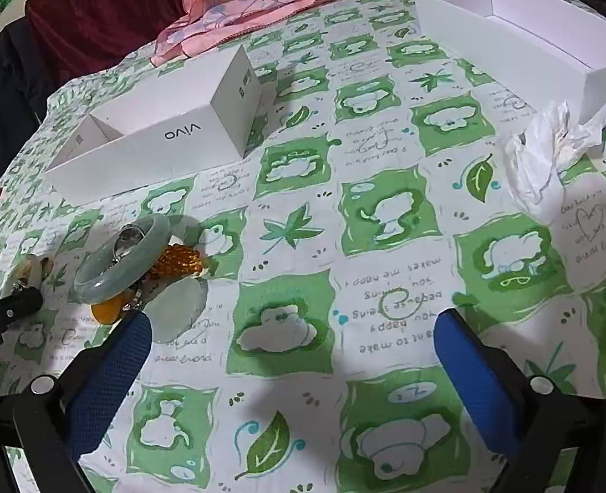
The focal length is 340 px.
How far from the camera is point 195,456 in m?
0.112

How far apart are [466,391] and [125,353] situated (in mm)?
99

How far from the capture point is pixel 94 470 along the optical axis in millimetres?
114

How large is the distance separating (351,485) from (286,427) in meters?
0.032

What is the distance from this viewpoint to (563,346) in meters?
0.090

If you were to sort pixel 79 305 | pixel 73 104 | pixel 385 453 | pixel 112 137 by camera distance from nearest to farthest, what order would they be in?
pixel 385 453 → pixel 79 305 → pixel 112 137 → pixel 73 104

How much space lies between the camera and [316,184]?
0.581 ft

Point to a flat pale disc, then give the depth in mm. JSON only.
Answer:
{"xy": [179, 304], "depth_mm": 161}

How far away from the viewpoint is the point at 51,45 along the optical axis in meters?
0.538

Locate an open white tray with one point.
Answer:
[533, 38]

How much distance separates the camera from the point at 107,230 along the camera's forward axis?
0.726 feet

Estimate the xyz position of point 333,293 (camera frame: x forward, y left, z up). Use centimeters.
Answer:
(13.8, -1.2, -1.9)

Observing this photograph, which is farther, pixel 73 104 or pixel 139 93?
pixel 73 104

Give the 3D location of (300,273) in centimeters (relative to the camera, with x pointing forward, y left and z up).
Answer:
(14.9, 0.1, -1.2)

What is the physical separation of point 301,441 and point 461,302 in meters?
0.076

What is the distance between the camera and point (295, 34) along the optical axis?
323 millimetres

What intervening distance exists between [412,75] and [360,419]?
0.213 metres

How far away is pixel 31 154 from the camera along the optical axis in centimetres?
46.4

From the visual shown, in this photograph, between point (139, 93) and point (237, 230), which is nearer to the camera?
point (237, 230)
